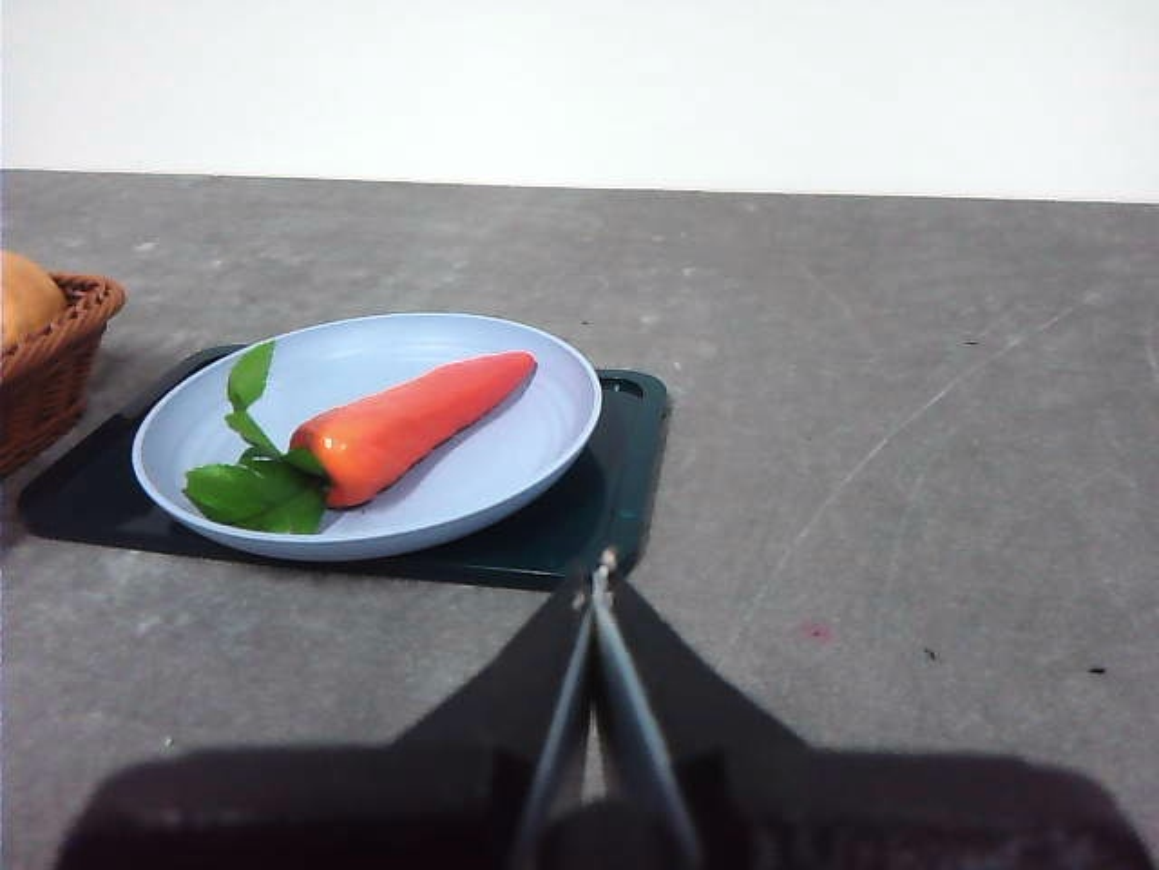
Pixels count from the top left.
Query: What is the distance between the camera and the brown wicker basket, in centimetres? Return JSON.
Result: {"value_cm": 37.6}
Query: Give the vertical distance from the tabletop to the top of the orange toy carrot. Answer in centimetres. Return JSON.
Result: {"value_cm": 4.8}
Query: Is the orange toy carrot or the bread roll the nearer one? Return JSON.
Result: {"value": "orange toy carrot"}
